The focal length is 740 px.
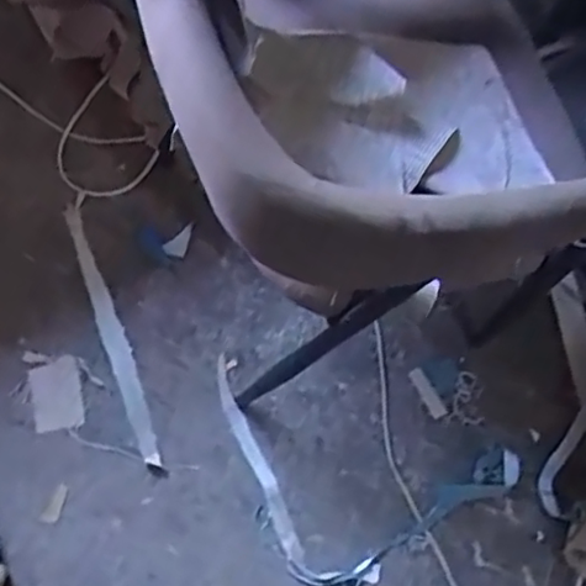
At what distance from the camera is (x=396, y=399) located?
132.9cm

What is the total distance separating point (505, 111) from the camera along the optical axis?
91.6 centimetres

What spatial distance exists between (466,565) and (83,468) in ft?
2.15

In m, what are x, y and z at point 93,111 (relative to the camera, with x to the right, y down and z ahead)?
(-0.455, -0.413, 1.647)

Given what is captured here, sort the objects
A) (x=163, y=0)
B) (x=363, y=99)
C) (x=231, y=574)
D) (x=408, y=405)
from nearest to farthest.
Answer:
1. (x=163, y=0)
2. (x=363, y=99)
3. (x=231, y=574)
4. (x=408, y=405)

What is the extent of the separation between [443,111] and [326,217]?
1.033 feet

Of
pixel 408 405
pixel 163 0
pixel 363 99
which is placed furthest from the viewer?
pixel 408 405

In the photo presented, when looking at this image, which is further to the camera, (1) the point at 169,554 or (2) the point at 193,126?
(1) the point at 169,554

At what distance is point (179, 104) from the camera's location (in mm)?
639

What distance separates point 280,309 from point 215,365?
161mm

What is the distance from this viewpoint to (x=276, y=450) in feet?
4.16

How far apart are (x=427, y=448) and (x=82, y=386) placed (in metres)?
0.61

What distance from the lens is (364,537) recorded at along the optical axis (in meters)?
1.23

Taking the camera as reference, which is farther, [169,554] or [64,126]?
[64,126]

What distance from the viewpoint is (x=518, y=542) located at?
125.4 cm

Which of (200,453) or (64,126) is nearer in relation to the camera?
(200,453)

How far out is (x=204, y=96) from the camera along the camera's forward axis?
1.932 feet

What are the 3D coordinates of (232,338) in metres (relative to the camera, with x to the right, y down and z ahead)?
(-0.109, 0.081, 1.321)

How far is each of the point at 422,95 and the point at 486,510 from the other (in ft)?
2.42

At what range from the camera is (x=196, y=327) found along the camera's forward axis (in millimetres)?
1302

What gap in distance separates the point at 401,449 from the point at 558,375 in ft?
0.96

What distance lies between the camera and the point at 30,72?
1.49 metres

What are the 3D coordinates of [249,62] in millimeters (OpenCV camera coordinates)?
(-44, -232, 740)
